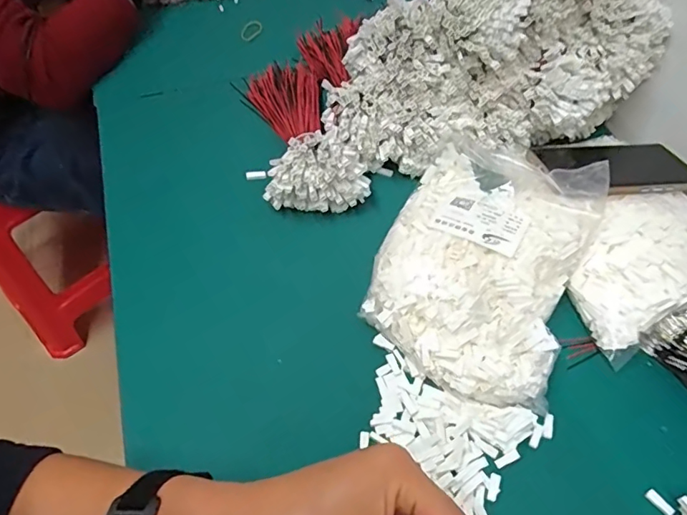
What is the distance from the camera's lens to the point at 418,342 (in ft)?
1.365

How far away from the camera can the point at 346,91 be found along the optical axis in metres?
0.533

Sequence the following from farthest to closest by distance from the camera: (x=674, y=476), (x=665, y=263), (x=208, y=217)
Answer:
(x=208, y=217) > (x=665, y=263) > (x=674, y=476)

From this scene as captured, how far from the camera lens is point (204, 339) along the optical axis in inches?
19.47

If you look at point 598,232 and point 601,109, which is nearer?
point 598,232

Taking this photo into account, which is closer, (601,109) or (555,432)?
(555,432)

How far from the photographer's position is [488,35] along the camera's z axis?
0.486 meters

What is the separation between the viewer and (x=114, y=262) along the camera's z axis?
19.63 inches

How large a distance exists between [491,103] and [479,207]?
145 millimetres

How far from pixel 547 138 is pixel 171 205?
17.14 inches

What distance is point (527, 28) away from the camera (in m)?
0.529

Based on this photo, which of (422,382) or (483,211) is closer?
(422,382)

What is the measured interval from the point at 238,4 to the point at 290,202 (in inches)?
18.11

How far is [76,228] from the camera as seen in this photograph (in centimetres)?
139.4

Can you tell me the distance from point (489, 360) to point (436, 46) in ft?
1.059

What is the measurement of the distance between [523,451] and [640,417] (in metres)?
0.110

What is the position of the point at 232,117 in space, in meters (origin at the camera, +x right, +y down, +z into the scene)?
(-0.133, -0.168, 0.597)

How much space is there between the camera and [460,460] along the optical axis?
1.260 feet

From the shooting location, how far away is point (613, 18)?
0.505 meters

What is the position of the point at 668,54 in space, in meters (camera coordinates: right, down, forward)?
(0.348, -0.218, 0.532)

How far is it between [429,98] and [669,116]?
0.266 m

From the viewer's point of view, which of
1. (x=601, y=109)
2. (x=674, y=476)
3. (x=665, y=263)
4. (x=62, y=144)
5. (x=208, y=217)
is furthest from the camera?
(x=62, y=144)

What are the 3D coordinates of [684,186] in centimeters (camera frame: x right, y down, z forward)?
(35.0, -7.3, 50.9)
